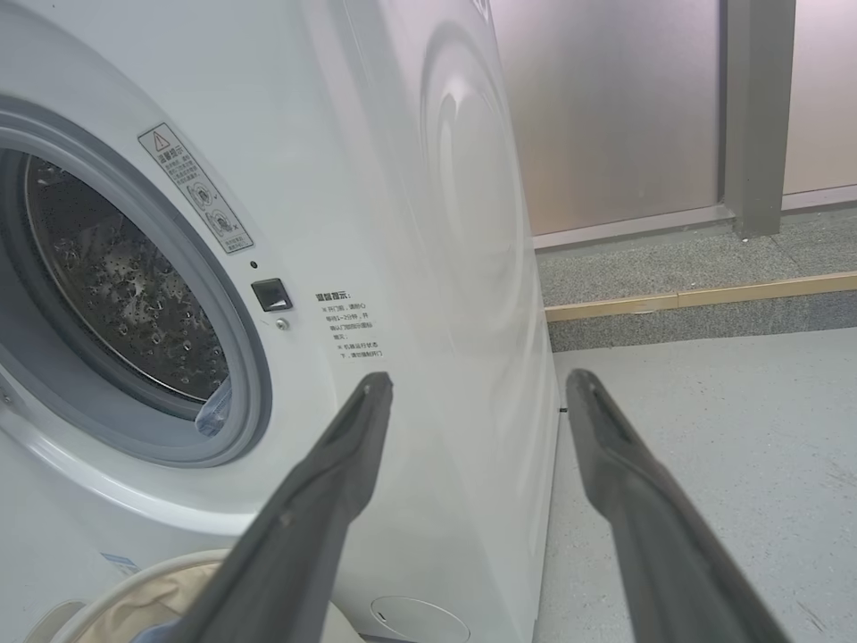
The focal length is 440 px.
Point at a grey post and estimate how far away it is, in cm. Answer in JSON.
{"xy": [753, 112], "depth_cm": 91.8}
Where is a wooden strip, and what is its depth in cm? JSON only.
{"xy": [714, 296], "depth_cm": 88.1}
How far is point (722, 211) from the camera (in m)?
1.103
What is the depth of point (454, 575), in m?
0.390
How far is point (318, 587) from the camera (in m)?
0.065
